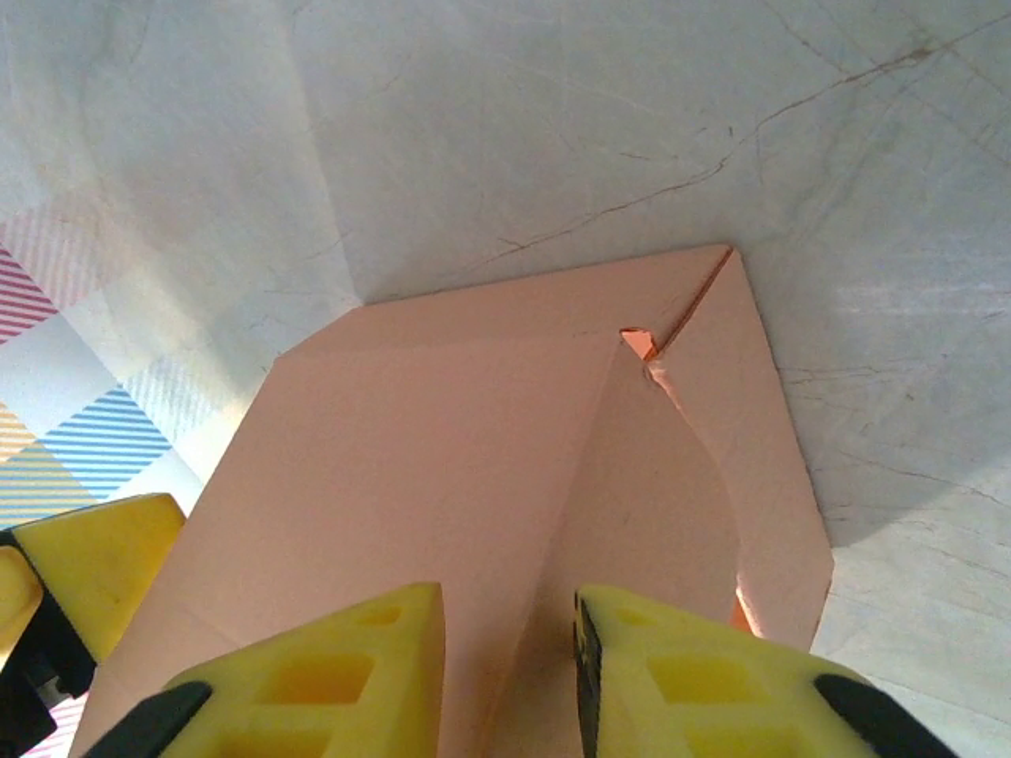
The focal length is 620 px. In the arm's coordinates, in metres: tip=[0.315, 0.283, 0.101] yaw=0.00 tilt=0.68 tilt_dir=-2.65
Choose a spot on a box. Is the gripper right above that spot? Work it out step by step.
Box: at (522, 441)
Where the gripper would land: (514, 606)
Offset right in the picture: about -0.016 m
Offset up in the picture: about 0.003 m
Picture right, in the arm's axes = (cos(yaw), sin(yaw)) = (cos(0.00), sin(0.00)) = (1.000, 0.000)
Picture up, in the arm's axes = (-sin(yaw), cos(yaw)) = (0.000, 1.000)
Move = offset right * picture right + offset up * picture up = -0.016 * (1.000, 0.000) + 0.003 * (0.000, 1.000) = (-0.016, 0.003) m
Goal = tip + move = (0.315, 0.283) + (-0.016, 0.003) = (0.299, 0.286) m
Distance to move = sqrt((-0.016)^2 + 0.003^2) = 0.016 m
Lined up (within 0.02 m)? 0.016 < 0.02, so yes
